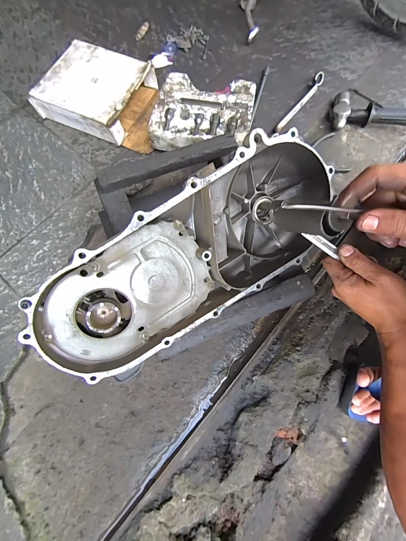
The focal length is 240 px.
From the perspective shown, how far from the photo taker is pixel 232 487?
16.32 inches

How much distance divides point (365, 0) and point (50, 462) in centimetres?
125.0

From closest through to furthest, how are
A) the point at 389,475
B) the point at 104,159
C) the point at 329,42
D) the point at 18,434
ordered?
the point at 389,475 < the point at 18,434 < the point at 104,159 < the point at 329,42

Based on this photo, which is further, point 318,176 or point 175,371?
point 175,371

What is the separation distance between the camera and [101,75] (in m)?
0.559

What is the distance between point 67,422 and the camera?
0.417 m

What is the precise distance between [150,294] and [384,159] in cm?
63.8

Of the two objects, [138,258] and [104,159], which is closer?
[138,258]

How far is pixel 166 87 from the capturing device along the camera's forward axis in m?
0.555

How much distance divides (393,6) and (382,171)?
2.528 feet

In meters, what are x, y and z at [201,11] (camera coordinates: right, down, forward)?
(-0.005, -0.768, 0.715)

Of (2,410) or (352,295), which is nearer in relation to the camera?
(352,295)

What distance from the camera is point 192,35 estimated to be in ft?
2.207

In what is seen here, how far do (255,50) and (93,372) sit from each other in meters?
0.860

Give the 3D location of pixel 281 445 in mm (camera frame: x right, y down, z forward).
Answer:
(155, 344, 476)

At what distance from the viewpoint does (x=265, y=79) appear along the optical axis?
62.7cm

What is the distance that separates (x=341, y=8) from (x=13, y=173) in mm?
1008

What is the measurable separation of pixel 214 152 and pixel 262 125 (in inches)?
10.40

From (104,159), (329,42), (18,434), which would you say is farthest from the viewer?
(329,42)

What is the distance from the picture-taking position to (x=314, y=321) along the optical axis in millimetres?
487

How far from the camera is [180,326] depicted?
0.305 m

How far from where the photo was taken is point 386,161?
0.574m

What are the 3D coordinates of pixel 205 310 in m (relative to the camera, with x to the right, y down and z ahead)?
(0.003, 0.053, 0.314)
